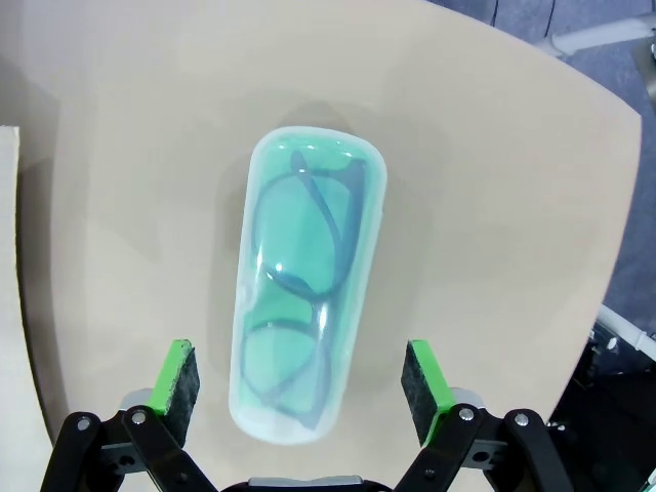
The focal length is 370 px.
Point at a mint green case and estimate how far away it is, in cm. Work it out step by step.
Position in the image: (308, 309)
Edges: (237, 277), (364, 294)
Apparent size = √((364 - 237)² + (294 - 277)²) = 128 px
Real size ≈ 6.6 cm
Distance from the camera = focal length × real size / apparent size = 370 × 6.6 / 128 = 19.1 cm
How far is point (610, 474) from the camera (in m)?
0.785
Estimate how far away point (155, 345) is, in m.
0.193
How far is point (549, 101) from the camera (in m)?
0.175
